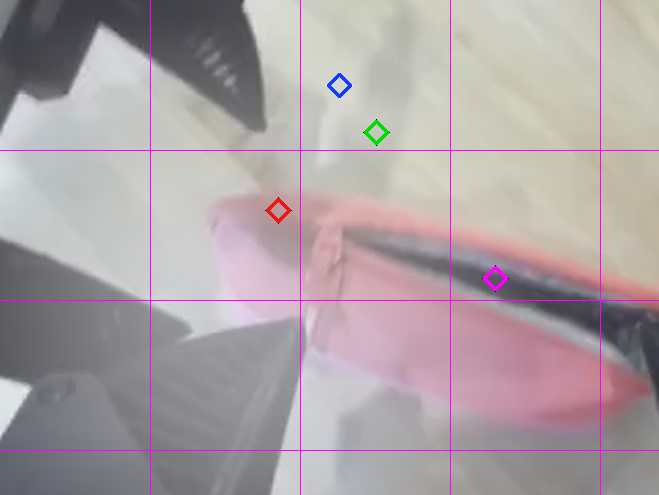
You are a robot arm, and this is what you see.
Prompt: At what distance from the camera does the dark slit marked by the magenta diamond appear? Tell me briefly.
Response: Roughly 32.1 centimeters from the viewpoint.

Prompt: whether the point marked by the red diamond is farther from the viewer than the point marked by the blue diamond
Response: no

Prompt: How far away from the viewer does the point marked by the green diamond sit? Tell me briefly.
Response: About 43.8 centimeters from the camera.

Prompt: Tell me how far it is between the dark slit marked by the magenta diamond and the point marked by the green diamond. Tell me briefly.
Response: ~14.8 centimeters

